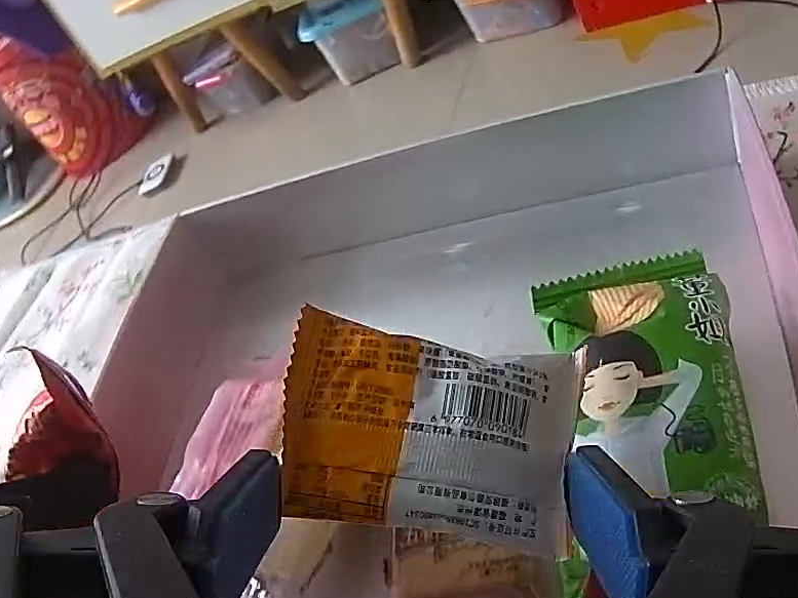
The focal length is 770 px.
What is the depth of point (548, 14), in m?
1.064
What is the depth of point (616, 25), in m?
1.011
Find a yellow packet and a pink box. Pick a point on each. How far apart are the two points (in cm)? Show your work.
Yellow packet: at (399, 430), depth: about 15.0 cm
Pink box: at (432, 240), depth: about 32.5 cm
Difference across the image: about 4.7 cm
Depth difference = 32.5 - 15.0 = 17.5 cm
Distance = sqrt(difference across the image^2 + depth difference^2) = sqrt(4.7^2 + 17.5^2) = 18.1 cm
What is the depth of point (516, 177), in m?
0.306
